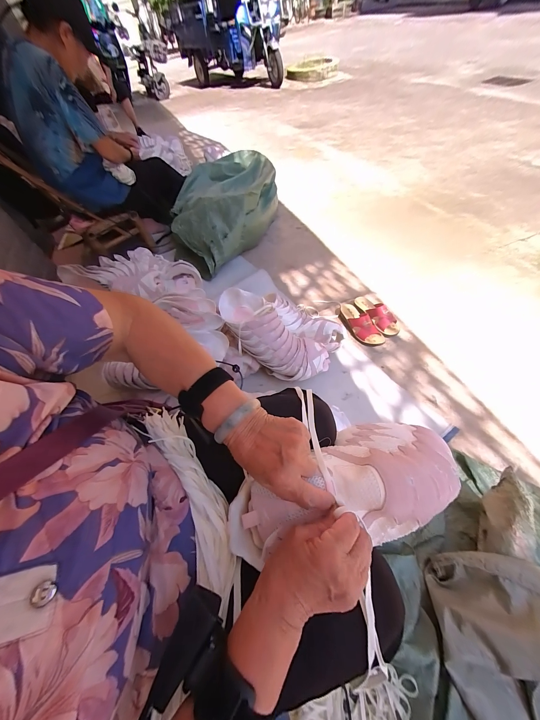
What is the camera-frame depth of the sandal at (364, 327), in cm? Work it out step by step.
Edges: (343, 303), (376, 346)
Real size across the line of sight ≈ 21.8 cm
Apparent size = √((376 - 343)² + (346 - 303)²) = 54 px
Focal length ≈ 250 px
Depth = focal length · real size / apparent size = 250 · 21.8 / 54 = 100.9 cm
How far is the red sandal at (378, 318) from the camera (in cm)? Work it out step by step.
Edges: (360, 296), (397, 334)
Real size across the line of sight ≈ 21.8 cm
Apparent size = √((397 - 360)² + (334 - 296)²) = 53 px
Depth = focal length · real size / apparent size = 250 · 21.8 / 53 = 102.8 cm
